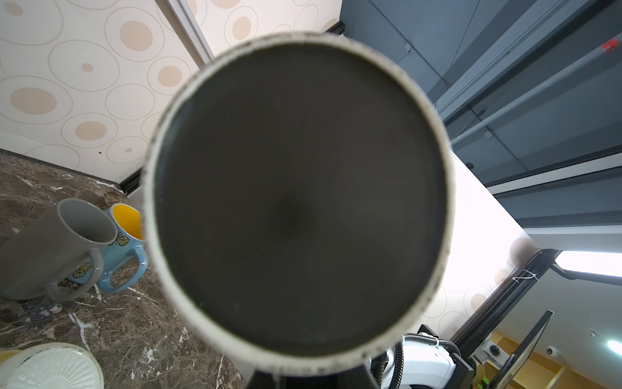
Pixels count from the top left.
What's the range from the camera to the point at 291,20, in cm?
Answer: It's 67.2 centimeters away.
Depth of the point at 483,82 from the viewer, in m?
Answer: Around 2.101 meters.
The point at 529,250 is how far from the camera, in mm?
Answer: Estimated at 722 millimeters.
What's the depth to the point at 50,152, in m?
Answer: Maybe 0.497 meters.
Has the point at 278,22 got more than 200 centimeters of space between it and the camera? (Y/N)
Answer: N.
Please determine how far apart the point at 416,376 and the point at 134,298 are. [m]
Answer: Approximately 0.534 meters.
